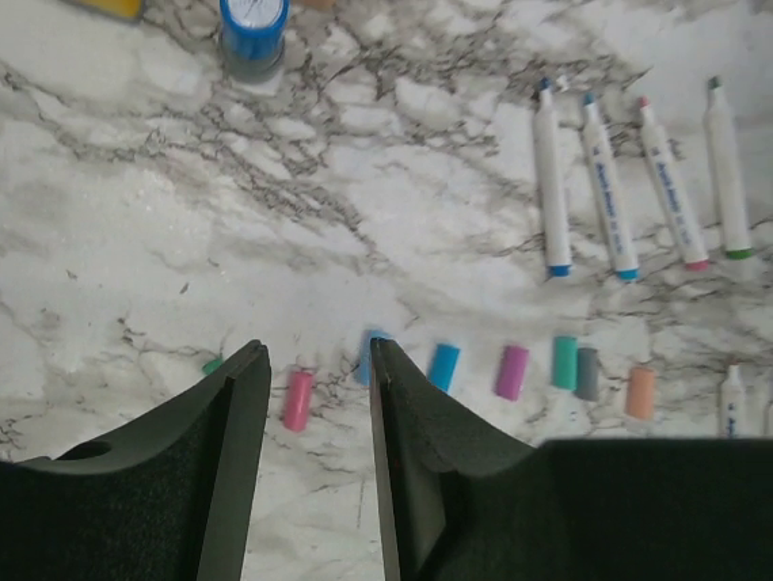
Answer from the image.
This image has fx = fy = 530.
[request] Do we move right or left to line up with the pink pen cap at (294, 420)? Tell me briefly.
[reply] The pink pen cap at (294, 420)? left.
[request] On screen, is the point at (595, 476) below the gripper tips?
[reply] Yes.
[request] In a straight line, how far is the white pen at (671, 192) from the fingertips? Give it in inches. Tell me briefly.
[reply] My estimate: 10.7 in.
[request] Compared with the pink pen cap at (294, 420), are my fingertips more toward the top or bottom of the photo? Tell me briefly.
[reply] The fingertips are nearer the top of the photo than the pink pen cap at (294, 420).
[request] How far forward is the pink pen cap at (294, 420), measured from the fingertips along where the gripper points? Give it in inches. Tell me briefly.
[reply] Close to 1.9 in.
